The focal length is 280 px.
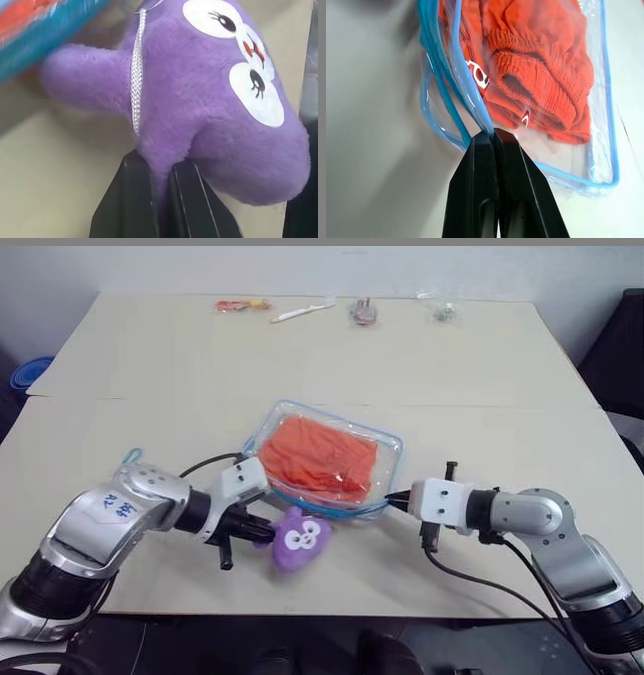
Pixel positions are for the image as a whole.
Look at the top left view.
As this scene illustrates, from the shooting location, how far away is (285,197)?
98 mm

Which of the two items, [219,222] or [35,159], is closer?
[219,222]

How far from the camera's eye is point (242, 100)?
3.59 inches

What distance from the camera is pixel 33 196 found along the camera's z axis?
0.11 metres

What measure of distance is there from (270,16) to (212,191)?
0.17m

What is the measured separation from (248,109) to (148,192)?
45 millimetres

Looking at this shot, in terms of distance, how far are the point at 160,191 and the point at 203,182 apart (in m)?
0.01

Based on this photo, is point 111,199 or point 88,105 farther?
point 88,105

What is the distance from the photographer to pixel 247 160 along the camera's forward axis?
0.09m

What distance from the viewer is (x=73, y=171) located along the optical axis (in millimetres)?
121

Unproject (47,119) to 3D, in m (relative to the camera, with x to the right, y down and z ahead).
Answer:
(-0.051, 0.000, 0.122)

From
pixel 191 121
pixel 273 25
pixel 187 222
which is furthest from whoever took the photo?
pixel 273 25

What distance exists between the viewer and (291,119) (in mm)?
105

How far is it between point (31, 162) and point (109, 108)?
0.168 ft

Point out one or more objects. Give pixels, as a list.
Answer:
- clear plastic pouch (15, 28)

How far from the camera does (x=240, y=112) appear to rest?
90mm

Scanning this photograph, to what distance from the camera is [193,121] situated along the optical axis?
86 mm

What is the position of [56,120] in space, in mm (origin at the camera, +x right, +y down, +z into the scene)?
(-47, 1, 123)
